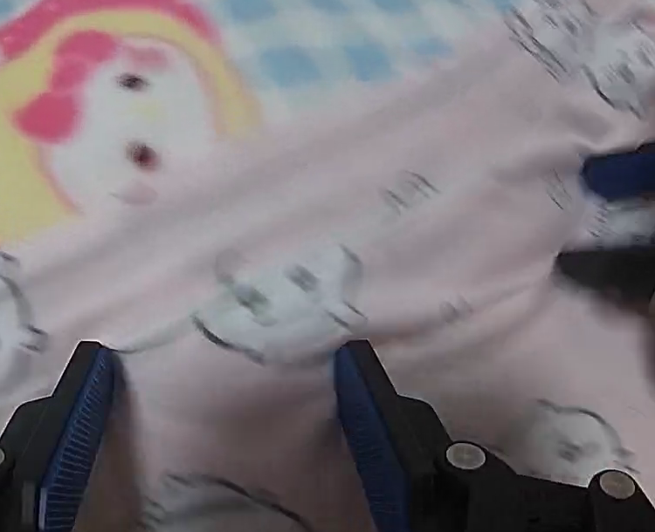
Query: Seen from the camera, which is farther off, point (327, 397) or point (359, 149)?
[A] point (359, 149)
[B] point (327, 397)
Result: [A] point (359, 149)
Query: Could you estimate how far point (248, 324) is from the camera?
[A] 11.4 cm
[B] 6.8 cm
[C] 2.4 cm
[D] 4.1 cm
Result: [A] 11.4 cm
Query: Looking at this photo, what's the depth of point (217, 321)?
[A] 20.5 cm
[B] 11.3 cm
[C] 37.3 cm
[D] 6.2 cm
Result: [B] 11.3 cm
Query: Depth to point (422, 89), please.
[A] 15.0 cm
[B] 31.4 cm
[C] 65.6 cm
Result: [A] 15.0 cm
Query: What's the distance from my viewpoint to point (293, 112)?
[A] 3.2 cm
[B] 14.3 cm
[C] 6.8 cm
Result: [B] 14.3 cm
Query: the depth at point (337, 186)?
[A] 8.4 cm
[B] 13.0 cm
Result: [B] 13.0 cm
